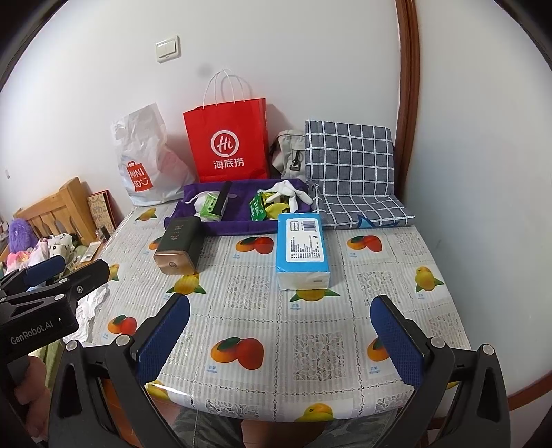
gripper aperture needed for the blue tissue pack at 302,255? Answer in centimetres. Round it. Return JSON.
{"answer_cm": 9}
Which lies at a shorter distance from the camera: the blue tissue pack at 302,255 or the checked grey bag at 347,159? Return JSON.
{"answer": "blue tissue pack"}
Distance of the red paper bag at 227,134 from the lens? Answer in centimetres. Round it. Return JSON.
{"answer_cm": 54}
